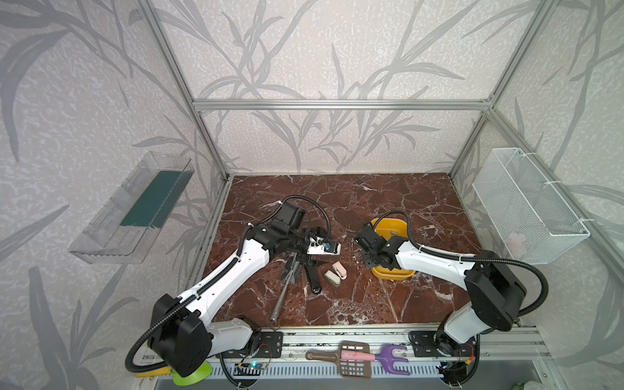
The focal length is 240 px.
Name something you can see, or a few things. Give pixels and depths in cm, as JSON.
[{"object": "pink handle tool", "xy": [344, 355], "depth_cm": 70.7}, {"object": "purple plastic fork tool", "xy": [388, 359], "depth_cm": 71.4}, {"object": "small circuit board", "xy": [241, 369], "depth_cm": 73.8}]
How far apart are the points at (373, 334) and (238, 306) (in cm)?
47.2
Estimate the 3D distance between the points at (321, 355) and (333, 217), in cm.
52.4
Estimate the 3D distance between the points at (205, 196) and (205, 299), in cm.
78.6
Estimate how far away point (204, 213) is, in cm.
109.9
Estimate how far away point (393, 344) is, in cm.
77.0
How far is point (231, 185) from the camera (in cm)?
119.8
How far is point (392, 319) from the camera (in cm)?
80.8
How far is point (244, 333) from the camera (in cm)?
61.8
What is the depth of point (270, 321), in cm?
78.4
